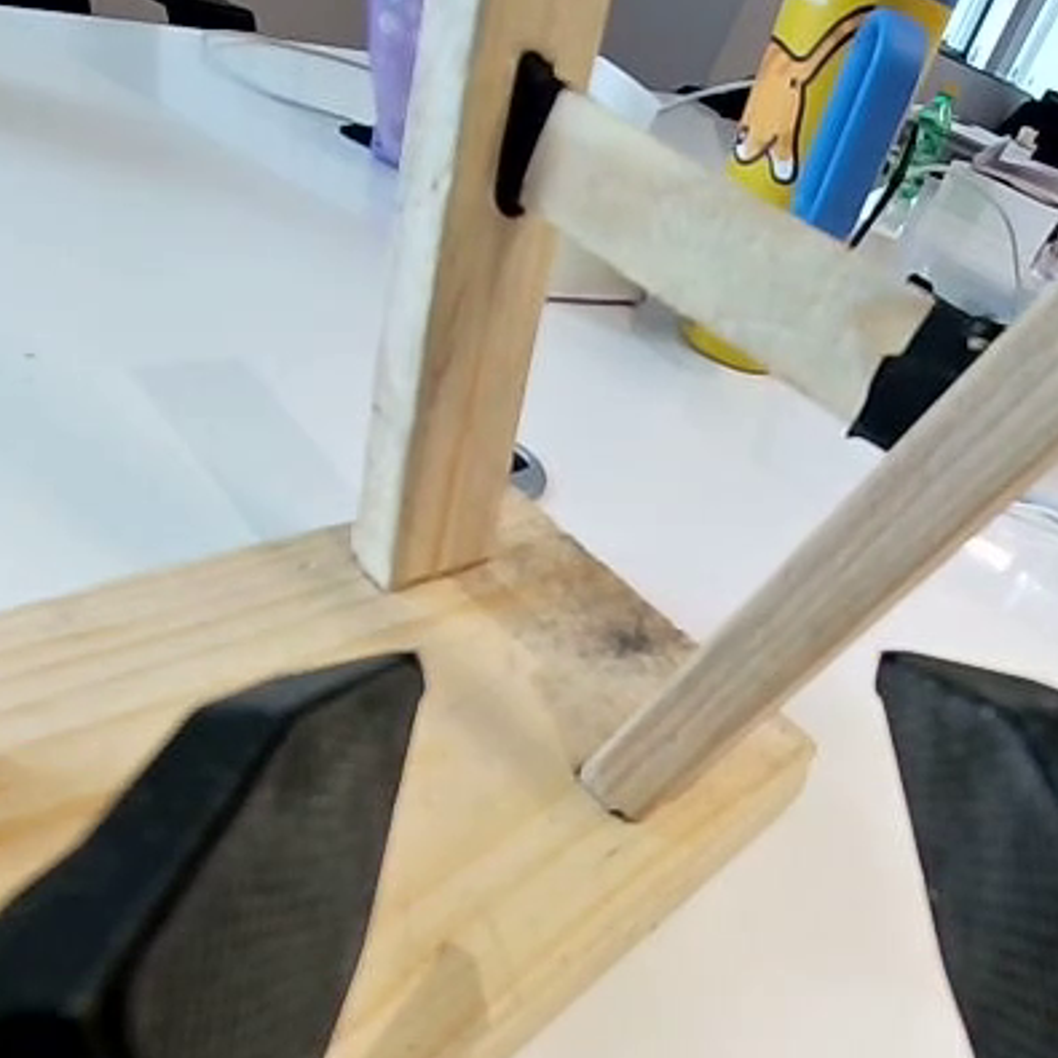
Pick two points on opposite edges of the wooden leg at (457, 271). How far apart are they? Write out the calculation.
Real span ≈ 3.2 cm
Edges: (396, 262), (544, 285)
Apparent span = √((544 − 396)² + (285 − 262)²) = 150 px
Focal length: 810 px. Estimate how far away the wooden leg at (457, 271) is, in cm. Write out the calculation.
Depth = focal length × real span ÷ apparent span = 810 × 3.2 ÷ 150 = 17.3 cm
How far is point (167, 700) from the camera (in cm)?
15.9
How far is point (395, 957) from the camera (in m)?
0.136
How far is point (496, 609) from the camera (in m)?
0.212
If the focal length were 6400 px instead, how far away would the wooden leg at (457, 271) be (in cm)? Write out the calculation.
Depth = focal length × real span ÷ apparent span = 6400 × 3.2 ÷ 150 = 136.5 cm
